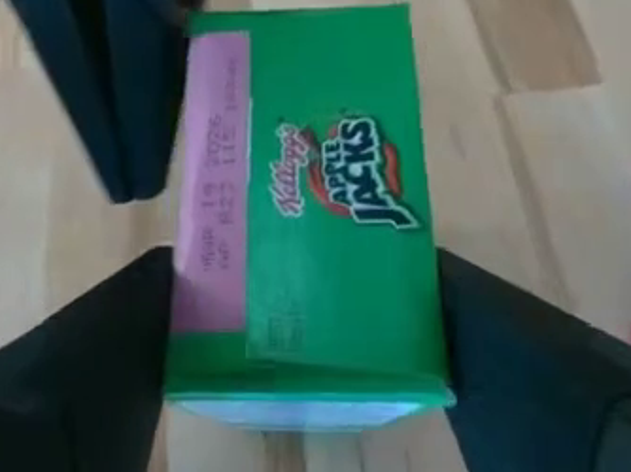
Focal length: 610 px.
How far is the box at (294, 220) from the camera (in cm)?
9.7
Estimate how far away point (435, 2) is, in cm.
25.9
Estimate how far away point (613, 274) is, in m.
0.204
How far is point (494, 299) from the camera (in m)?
0.084
